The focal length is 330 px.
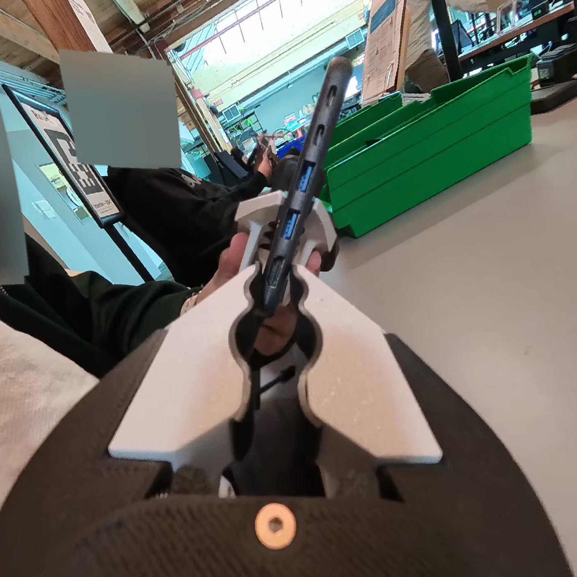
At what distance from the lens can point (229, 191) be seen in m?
1.21

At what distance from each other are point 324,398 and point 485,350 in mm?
178

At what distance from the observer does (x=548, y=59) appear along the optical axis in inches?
24.16

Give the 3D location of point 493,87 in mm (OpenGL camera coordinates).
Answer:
(243, 240, -417)

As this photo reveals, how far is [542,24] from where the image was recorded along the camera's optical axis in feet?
6.61

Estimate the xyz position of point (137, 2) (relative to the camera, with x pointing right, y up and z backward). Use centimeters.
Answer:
(-224.3, 416.9, -492.2)

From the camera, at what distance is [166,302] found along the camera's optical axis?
36.2cm

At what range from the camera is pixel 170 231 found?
42.21 inches

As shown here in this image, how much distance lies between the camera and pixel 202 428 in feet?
0.22

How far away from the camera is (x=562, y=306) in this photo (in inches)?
8.39

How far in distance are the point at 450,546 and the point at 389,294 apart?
10.89 inches

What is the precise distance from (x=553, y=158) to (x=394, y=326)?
0.994 ft

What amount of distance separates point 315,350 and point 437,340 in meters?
0.17

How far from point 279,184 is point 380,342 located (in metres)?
0.25

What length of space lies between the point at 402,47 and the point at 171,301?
1104 mm

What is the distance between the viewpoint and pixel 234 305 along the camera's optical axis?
0.10m

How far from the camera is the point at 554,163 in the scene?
0.38 m

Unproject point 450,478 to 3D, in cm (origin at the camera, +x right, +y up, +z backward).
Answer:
(2.9, -3.4, -6.0)
